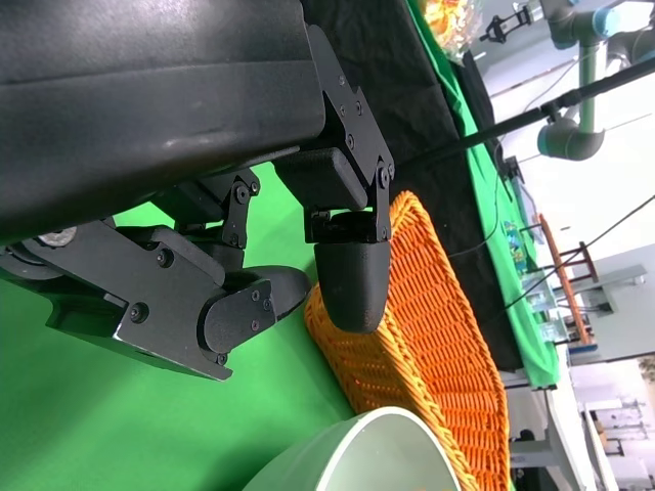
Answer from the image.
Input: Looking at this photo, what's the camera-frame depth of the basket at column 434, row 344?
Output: I'd estimate 462 mm.
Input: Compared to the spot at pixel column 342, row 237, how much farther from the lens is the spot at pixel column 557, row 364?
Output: It's 903 mm deeper.
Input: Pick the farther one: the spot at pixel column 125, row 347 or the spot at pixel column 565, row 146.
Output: It's the spot at pixel column 565, row 146.
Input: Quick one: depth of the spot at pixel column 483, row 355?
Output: The depth is 467 mm.
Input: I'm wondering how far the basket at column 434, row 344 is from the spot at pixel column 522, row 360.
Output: 673 mm
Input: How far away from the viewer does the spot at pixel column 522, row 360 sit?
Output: I'd say 1006 mm.
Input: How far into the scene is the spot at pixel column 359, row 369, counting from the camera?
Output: Approximately 315 mm.
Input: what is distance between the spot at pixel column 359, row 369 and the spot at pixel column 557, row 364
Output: Just about 945 mm.
